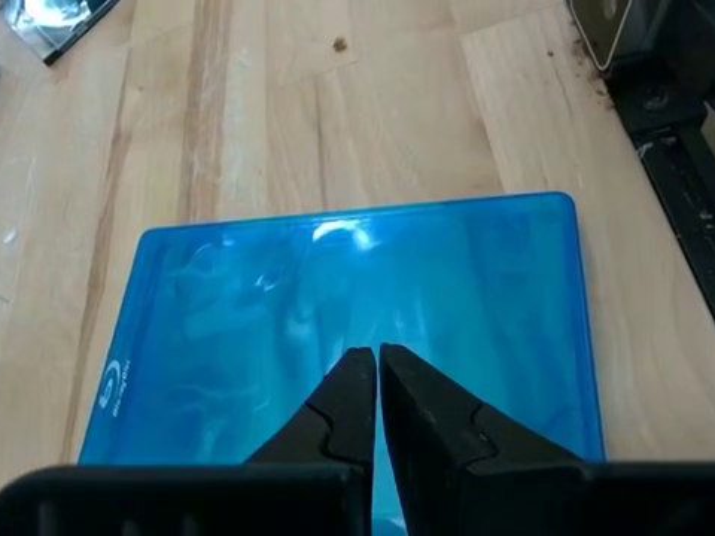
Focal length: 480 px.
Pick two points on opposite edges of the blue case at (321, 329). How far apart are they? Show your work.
True size ~ 17.4 cm
Edges: (115, 332), (589, 326)
Size in pixels = sqrt((589 - 115)**2 + (332 - 326)**2) = 474 px
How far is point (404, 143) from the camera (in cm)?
19.6
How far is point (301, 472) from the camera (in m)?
0.036
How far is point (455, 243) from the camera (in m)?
0.162
